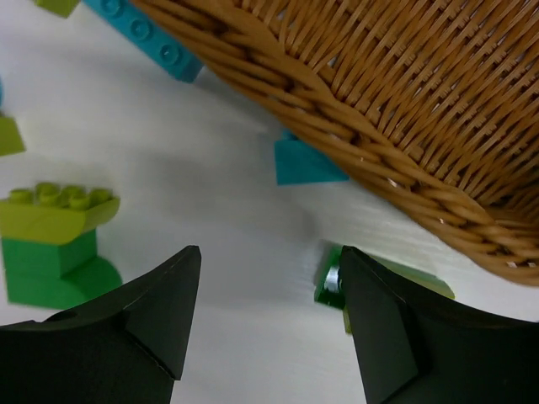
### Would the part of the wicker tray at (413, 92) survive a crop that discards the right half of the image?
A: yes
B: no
B

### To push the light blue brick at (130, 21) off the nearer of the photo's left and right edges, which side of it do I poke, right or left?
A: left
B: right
B

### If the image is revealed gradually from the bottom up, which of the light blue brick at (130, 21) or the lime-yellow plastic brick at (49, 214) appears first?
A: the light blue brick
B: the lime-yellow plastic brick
B

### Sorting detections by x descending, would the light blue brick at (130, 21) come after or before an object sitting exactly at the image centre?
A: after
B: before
A

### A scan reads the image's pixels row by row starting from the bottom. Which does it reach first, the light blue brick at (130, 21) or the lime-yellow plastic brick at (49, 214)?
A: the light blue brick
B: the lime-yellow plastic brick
B

